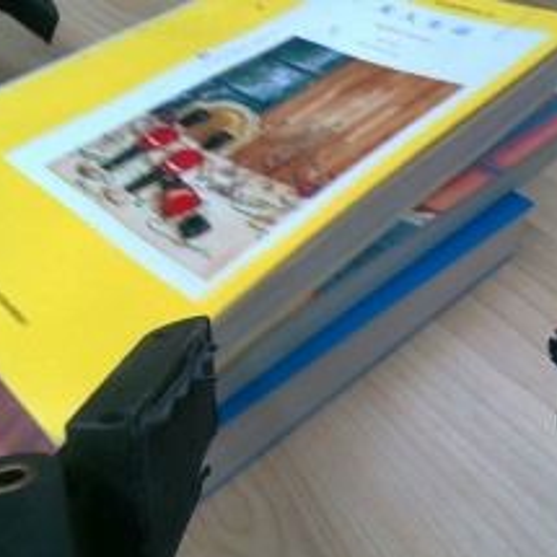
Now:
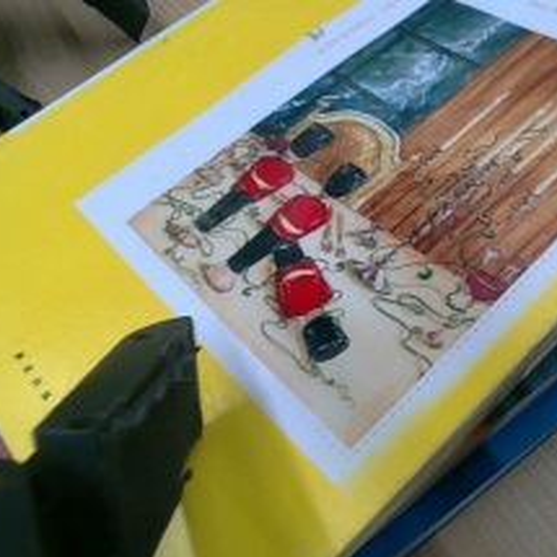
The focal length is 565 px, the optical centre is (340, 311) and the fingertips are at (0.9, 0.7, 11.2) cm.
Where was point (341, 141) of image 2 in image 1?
[217, 118]
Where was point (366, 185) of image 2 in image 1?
[232, 142]
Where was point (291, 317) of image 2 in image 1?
[170, 216]
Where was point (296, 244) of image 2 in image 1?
[177, 176]
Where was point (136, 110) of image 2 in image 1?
[56, 99]
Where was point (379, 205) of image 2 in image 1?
[240, 154]
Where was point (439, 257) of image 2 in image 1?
[279, 178]
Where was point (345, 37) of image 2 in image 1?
[225, 58]
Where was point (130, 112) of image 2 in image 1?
[52, 100]
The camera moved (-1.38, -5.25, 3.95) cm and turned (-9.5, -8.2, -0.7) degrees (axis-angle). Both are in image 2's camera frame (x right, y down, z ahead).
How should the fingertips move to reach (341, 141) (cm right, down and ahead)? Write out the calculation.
Same point in image 1: (217, 118)
Lens distortion: small
Without the rotation = (217, 118) rotated by (9.5, 8.2, 0.7) degrees = (297, 10)
Parallax in y = 10 − 141 = -131 px
Pixels from centre = 10 − 311 = -301 px
Depth = (focal length × move down − pixels from centre × move ahead) / parallax = (565 × (-5.25) − (-301) × 3.95) / (-131) = (-2966.25 − (-1188.95)) / (-131) = -1777.3 / (-131) = 13.6 cm
Right of the camera = (x − centre x) × depth / focal length = (341 − 340) × 13.6 / 565 = 0.0 cm
Down from the camera = (y − centre y) × depth / focal length = (141 − 311) × 13.6 / 565 = -4.1 cm
From the fingertips = (right, down, depth) − fingertips = (0.0, -4.1, 13.6) − (0.9, 0.7, 11.2) = (-0.9, -4.8, 2.4) cm
Would closing now pinch that exact spot? no
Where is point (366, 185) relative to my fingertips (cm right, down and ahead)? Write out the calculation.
Same point in image 1: (232, 142)
Lens distortion: small
Without the rotation = (232, 142) rotated by (9.5, 8.2, 0.7) degrees = (313, 37)
Parallax in y = 37 − 185 = -148 px
Pixels from centre = 37 − 311 = -274 px
Depth = (focal length × move down − pixels from centre × move ahead) / parallax = (565 × (-5.25) − (-274) × 3.95) / (-148) = (-2966.25 − (-1082.3)) / (-148) = -1883.95 / (-148) = 12.7 cm
Right of the camera = (x − centre x) × depth / focal length = (366 − 340) × 12.7 / 565 = 0.6 cm
Down from the camera = (y − centre y) × depth / focal length = (185 − 311) × 12.7 / 565 = -2.8 cm
From the fingertips = (right, down, depth) − fingertips = (0.6, -2.8, 12.7) − (0.9, 0.7, 11.2) = (-0.3, -3.5, 1.5) cm
Would closing now pinch that exact spot? no
